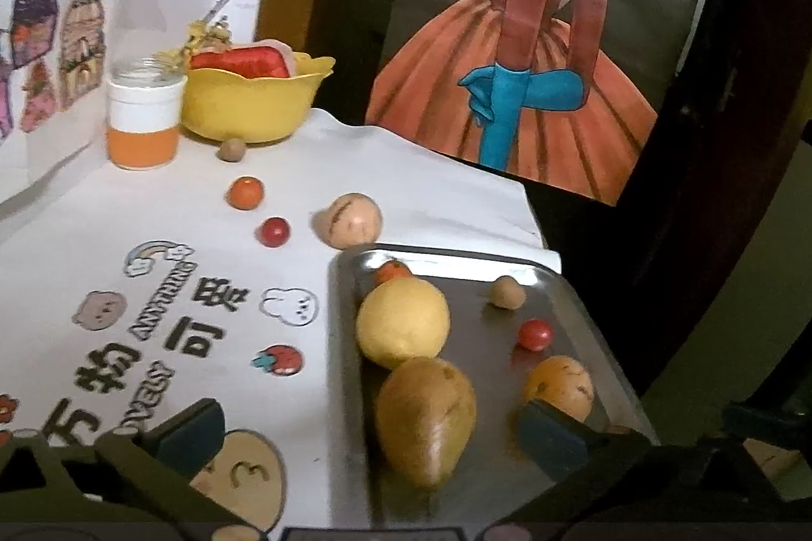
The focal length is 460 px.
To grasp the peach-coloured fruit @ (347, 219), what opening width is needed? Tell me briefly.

Approximately 4.9 cm.

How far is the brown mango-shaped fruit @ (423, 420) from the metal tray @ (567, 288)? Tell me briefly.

Straight line: 23.6 cm.

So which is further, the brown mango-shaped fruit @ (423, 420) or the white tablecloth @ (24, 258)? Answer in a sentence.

That's the white tablecloth.

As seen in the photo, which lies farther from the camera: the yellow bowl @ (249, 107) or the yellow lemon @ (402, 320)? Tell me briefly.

Probably the yellow bowl.

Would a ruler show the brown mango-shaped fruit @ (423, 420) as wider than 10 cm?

No

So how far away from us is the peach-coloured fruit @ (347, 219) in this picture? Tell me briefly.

Around 37.1 cm.

